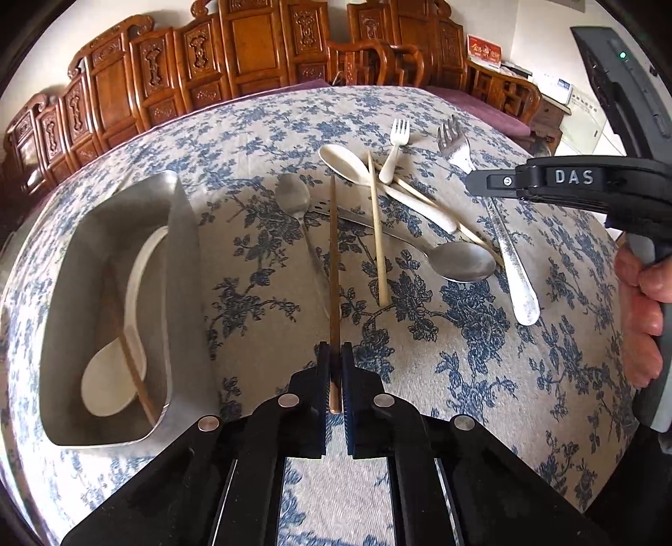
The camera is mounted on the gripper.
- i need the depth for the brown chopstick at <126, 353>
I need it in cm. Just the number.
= 12.0
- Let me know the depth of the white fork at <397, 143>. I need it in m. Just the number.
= 0.287
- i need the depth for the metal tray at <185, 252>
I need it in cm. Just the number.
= 15.1
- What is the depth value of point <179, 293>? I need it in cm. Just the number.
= 12.3
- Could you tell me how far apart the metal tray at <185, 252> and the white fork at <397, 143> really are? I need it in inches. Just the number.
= 10.9
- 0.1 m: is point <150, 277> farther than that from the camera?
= Yes.
